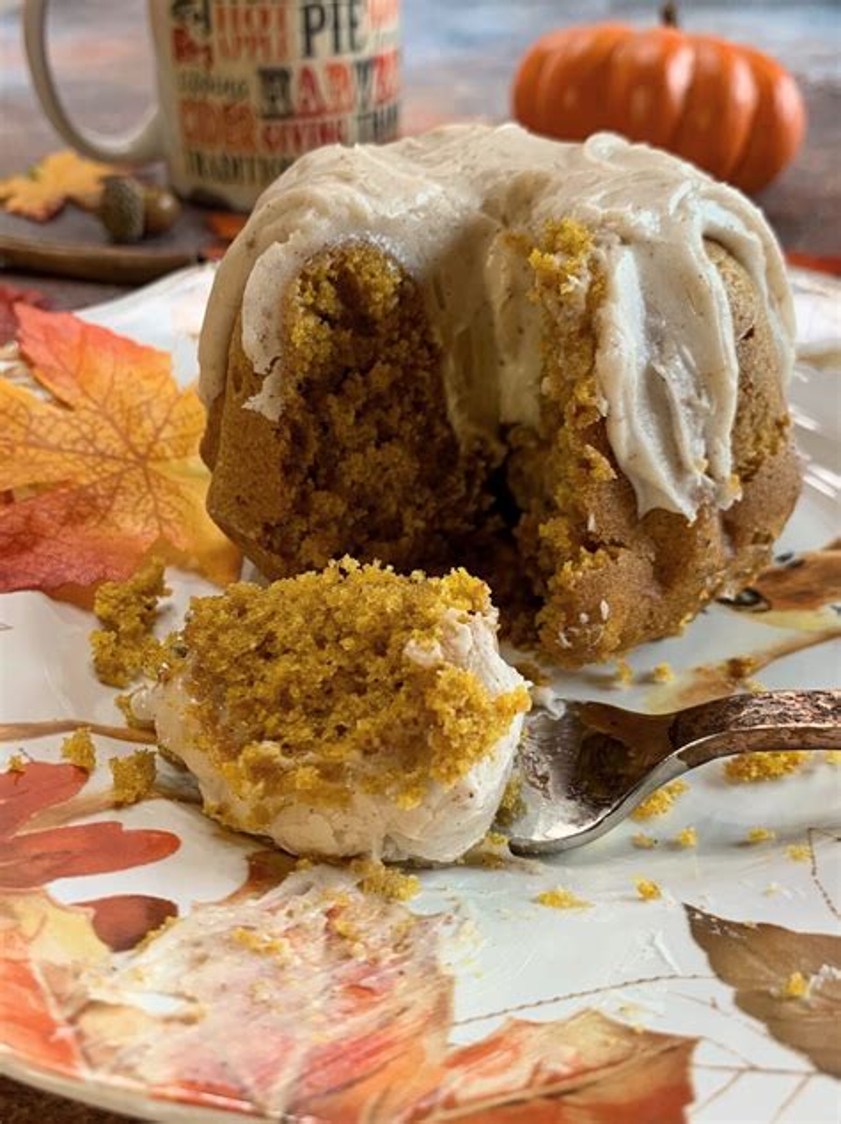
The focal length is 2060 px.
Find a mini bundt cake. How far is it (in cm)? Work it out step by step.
Position in the image: (510, 376)
Endpoints: (206, 318), (786, 435)
Size in the image = √((786 - 206)² + (435 - 318)²) = 592 px
Physical size ≈ 10.7 cm
Distance from the camera = focal length · physical size / size in the image = 2060 · 10.7 / 592 = 37.2 cm
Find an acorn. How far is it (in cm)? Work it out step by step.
Position in the image: (135, 208)
Endpoints: (100, 202), (178, 215)
Size in the image = √((178 - 100)² + (215 - 202)²) = 79 px
Physical size ≈ 2.2 cm
Distance from the camera = focal length · physical size / size in the image = 2060 · 2.2 / 79 = 57.4 cm
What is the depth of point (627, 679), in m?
0.379
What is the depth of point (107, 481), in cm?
41.5
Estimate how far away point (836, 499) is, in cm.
42.6
